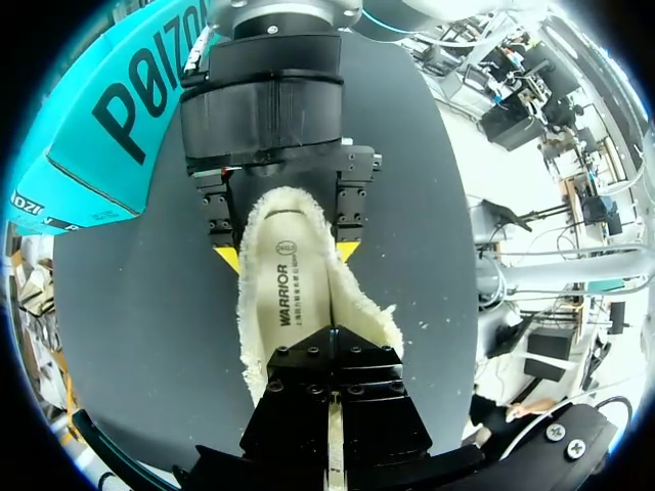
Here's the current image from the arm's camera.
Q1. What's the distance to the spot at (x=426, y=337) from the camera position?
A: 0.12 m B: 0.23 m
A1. B: 0.23 m

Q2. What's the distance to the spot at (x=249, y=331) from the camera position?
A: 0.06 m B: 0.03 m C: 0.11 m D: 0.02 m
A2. C: 0.11 m

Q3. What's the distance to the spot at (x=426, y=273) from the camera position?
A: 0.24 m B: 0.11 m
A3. A: 0.24 m

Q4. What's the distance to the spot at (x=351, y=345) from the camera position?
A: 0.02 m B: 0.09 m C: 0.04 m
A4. B: 0.09 m

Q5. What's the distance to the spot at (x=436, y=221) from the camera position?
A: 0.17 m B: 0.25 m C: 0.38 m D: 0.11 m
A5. B: 0.25 m

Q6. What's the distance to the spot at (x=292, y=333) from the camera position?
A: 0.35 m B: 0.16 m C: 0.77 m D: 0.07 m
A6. B: 0.16 m

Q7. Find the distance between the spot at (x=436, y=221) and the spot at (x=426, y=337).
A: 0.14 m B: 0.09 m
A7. A: 0.14 m

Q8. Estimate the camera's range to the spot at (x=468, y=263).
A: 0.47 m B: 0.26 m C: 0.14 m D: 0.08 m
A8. B: 0.26 m

